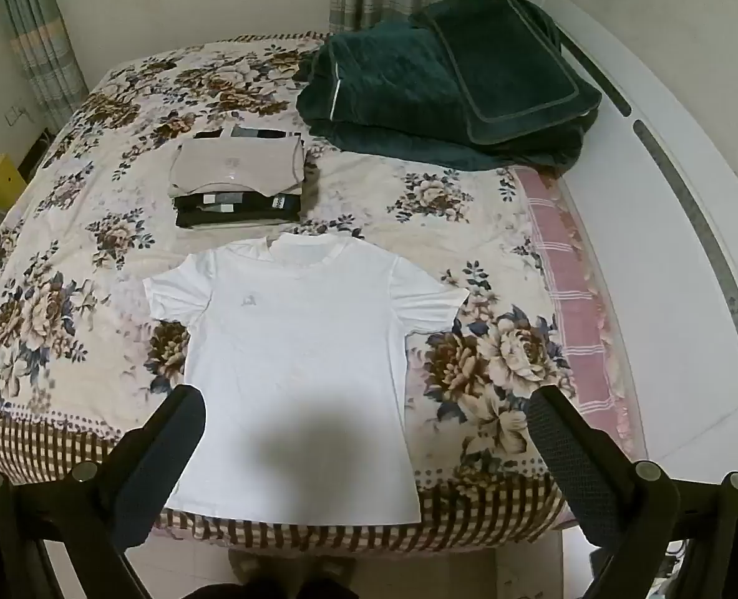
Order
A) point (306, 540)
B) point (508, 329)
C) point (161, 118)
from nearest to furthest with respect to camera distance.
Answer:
point (306, 540)
point (508, 329)
point (161, 118)

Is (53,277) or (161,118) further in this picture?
(161,118)

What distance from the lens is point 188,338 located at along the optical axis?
0.736m

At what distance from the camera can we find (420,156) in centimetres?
101.6

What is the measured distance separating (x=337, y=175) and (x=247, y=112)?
1.358 feet

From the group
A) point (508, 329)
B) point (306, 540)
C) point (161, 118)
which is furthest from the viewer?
point (161, 118)

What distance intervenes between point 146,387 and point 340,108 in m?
0.854

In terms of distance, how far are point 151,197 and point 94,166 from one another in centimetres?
32.5

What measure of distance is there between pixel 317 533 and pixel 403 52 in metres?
1.215

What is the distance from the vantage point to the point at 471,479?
64.6 cm

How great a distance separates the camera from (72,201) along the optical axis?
0.873 m

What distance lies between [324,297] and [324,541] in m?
0.499

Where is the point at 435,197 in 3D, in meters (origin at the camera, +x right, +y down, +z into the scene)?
(0.174, -0.267, 0.971)

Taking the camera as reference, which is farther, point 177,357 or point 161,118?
point 161,118

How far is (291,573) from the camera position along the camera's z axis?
2.799ft

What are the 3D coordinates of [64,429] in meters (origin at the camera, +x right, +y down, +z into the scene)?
(-0.648, 0.291, 0.595)

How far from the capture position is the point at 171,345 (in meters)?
0.724

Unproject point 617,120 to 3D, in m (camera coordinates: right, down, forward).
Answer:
(0.711, -0.496, 0.836)

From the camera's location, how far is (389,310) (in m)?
0.805

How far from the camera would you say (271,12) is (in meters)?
1.393

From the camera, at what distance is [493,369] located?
0.764m

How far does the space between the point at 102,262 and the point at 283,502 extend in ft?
2.329
